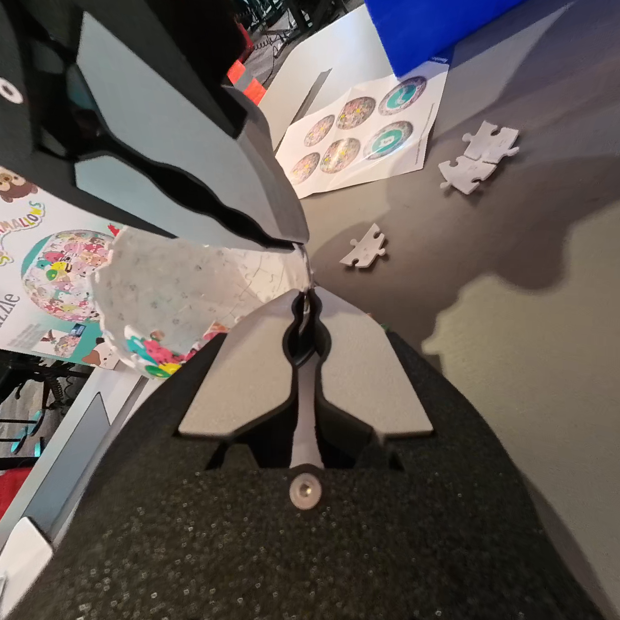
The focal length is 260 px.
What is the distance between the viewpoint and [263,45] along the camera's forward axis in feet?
10.45

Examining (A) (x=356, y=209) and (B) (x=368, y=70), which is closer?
(A) (x=356, y=209)

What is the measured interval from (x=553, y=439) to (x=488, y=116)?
21.1cm

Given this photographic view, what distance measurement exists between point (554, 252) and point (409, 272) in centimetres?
7.1

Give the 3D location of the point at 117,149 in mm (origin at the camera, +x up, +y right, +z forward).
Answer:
(57, -68, 92)

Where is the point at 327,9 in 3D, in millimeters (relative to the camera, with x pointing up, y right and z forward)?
(2599, 150, 2252)

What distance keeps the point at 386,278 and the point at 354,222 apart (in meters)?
0.07

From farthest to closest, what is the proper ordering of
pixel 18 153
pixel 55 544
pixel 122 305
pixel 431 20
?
pixel 55 544 → pixel 431 20 → pixel 122 305 → pixel 18 153

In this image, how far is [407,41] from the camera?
0.783 ft

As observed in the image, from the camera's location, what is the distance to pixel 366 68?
31.2cm

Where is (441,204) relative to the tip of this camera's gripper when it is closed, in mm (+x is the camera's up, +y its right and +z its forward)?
(64, 93, 37)

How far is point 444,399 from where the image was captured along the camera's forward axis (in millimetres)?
71

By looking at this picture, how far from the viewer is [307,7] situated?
2.38m

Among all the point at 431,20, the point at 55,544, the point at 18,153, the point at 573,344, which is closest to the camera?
the point at 18,153

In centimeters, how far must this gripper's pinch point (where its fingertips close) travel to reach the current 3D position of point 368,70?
32.6

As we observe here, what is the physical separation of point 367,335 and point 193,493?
67 mm

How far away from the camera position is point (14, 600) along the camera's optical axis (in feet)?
0.91

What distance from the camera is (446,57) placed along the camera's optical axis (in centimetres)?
23.8

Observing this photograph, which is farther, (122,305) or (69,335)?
(69,335)

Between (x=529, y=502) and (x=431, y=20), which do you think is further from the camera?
(x=431, y=20)

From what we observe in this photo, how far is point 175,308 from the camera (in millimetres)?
202

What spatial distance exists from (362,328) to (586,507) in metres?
0.10

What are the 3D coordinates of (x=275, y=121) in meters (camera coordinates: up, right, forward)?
(0.294, -0.053, 0.406)

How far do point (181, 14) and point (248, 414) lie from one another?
114 millimetres

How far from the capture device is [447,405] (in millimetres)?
69

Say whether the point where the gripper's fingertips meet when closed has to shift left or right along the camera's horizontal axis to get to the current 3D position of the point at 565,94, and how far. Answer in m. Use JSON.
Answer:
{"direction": "right", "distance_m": 0.160}

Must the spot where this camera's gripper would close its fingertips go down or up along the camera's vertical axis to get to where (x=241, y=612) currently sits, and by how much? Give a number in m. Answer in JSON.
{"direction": "down", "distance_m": 0.052}
